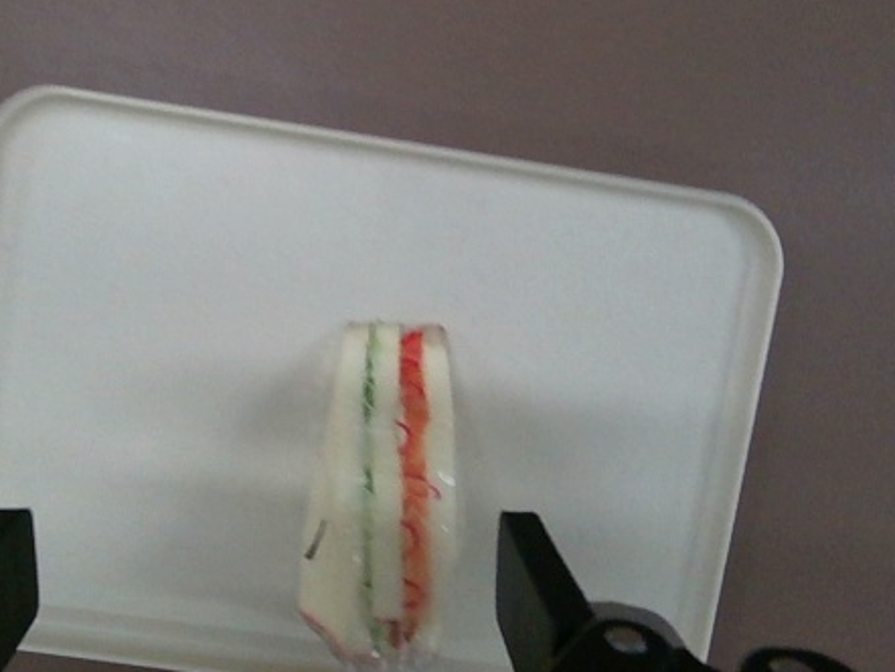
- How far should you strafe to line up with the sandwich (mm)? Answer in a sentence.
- The left/right gap between the gripper fingers and the sandwich measures 33 mm right.
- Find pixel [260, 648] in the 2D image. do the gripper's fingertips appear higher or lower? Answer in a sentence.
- The gripper's fingertips are higher in the 2D image.
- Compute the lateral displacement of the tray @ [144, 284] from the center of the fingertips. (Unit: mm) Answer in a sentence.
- Taken left-right from the claw, the tray is located 75 mm left.
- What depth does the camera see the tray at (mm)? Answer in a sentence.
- Seen from the camera, the tray lies at a depth of 370 mm.
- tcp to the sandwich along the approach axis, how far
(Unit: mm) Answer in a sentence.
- Depth-wise, along the approach, the sandwich lies in front of the fingers by 155 mm.
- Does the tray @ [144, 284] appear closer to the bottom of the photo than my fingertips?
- No.
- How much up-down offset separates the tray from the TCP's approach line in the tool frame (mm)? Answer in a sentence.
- From the hand camera's perspective, the tray is offset from the gripper centerline by 12 mm up.
